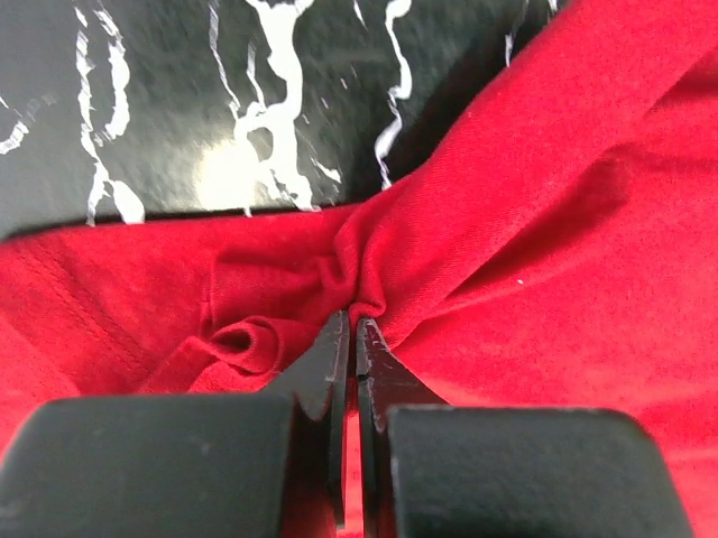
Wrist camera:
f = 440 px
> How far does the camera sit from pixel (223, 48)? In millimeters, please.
Somewhere near 135 millimeters.
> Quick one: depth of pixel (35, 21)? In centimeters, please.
13.1 centimeters from the camera.
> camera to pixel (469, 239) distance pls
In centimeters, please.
Approximately 13.9 centimeters.
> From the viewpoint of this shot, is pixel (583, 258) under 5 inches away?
no
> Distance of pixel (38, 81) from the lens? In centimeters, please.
Close to 13.7 centimeters.
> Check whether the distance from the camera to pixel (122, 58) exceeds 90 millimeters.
yes
